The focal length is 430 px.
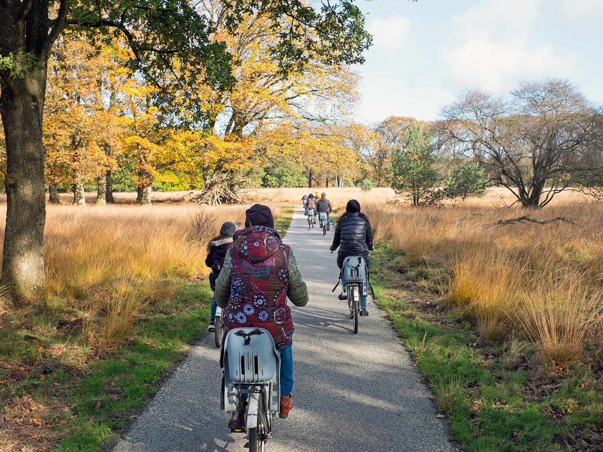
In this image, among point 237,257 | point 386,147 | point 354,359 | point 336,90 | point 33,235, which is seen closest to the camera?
point 237,257

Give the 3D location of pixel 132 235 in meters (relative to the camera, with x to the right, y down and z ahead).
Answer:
(-4.48, 0.25, 11.34)

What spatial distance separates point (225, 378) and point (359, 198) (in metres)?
37.0

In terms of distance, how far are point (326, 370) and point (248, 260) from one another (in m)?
2.73

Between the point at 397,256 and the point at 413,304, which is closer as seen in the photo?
the point at 413,304

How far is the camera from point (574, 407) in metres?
4.08

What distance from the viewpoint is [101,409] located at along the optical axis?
4.15 meters

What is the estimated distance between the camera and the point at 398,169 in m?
25.7

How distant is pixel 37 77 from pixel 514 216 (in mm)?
15934

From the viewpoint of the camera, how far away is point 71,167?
25.0m

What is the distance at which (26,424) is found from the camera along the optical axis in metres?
3.80

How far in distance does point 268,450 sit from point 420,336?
356 centimetres

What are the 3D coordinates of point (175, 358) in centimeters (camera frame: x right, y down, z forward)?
(-163, 171, 554)

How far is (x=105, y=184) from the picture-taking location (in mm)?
33198

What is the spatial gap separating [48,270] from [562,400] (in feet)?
26.7

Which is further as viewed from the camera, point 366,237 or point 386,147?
point 386,147

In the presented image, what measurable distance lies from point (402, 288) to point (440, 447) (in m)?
6.06

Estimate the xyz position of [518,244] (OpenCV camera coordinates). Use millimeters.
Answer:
(5022, 432, 10089)

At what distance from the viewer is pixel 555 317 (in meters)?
5.33

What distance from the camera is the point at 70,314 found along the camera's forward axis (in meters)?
6.65

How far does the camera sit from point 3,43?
6.65 metres

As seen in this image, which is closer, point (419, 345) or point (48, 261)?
point (419, 345)

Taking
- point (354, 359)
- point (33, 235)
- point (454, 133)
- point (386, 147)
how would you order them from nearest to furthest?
1. point (354, 359)
2. point (33, 235)
3. point (454, 133)
4. point (386, 147)
